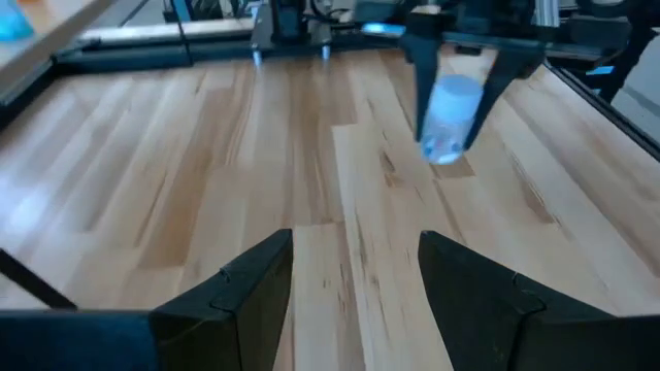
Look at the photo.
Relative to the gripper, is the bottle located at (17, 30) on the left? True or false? True.
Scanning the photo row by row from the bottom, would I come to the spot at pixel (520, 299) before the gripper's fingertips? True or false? True.
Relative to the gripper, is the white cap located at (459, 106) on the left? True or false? False.
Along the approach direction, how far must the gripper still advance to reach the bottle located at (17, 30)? 15.4 cm.
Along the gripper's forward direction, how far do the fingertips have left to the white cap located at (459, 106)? 14.3 cm.
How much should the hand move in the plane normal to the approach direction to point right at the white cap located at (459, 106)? Right by 7.8 cm, up by 3.0 cm.
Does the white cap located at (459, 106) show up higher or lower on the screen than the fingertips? Higher.
